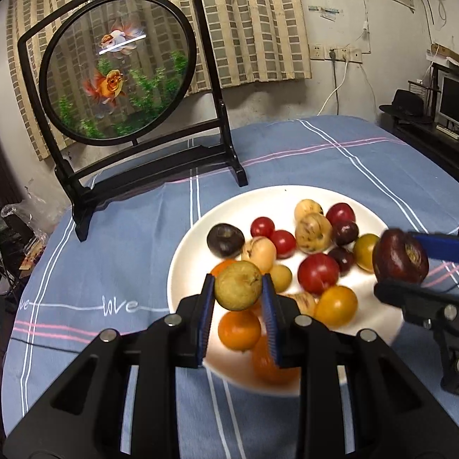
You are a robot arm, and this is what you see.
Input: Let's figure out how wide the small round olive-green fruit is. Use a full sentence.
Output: In reality, the small round olive-green fruit is 2.5 centimetres wide.
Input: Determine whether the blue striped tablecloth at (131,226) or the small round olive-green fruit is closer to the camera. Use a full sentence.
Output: Between the blue striped tablecloth and the small round olive-green fruit, the one that comes first in depth is the small round olive-green fruit.
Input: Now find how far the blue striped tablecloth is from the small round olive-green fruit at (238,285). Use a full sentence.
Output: From the small round olive-green fruit to the blue striped tablecloth it is 29.9 centimetres.
